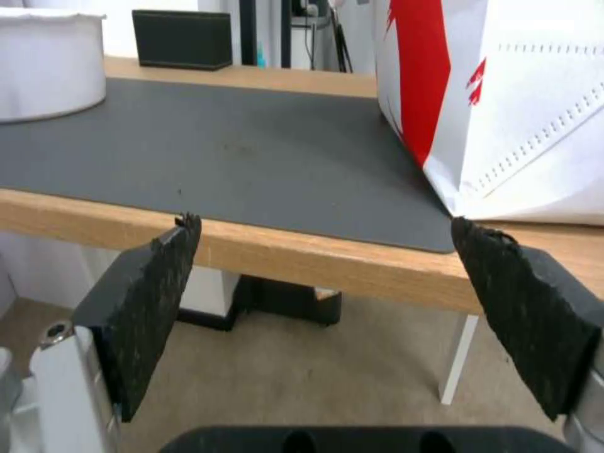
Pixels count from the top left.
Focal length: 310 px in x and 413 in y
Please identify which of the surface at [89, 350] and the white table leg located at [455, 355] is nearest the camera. surface at [89, 350]
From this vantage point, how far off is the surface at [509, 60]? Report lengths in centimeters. 21.0
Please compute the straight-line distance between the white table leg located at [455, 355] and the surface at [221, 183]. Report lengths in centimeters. 95.6
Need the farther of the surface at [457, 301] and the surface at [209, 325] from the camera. surface at [209, 325]
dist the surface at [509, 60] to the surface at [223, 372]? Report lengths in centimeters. 110.8
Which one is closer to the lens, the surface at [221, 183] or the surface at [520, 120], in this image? surface at [520, 120]
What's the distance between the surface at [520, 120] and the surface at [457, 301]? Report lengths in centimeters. 11.0
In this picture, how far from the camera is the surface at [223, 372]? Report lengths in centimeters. 111.0
